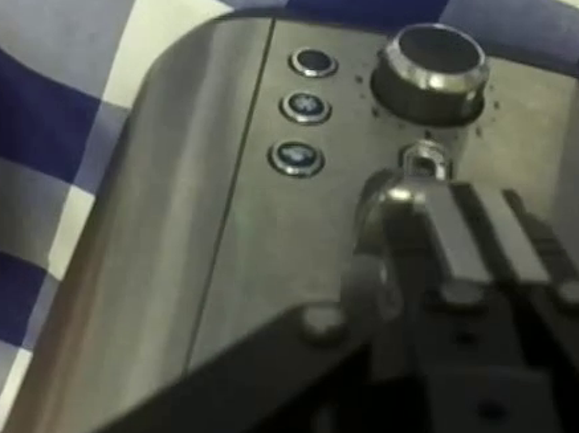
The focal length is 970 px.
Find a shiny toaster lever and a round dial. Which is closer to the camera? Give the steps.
Shiny toaster lever: pixel (384, 197), depth ≈ 18.5 cm
Round dial: pixel (432, 72), depth ≈ 21.1 cm
Comparison: 18.5 < 21.1
Answer: shiny toaster lever
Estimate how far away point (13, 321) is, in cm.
35.3
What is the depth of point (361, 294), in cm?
16.9
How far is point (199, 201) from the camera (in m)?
0.193
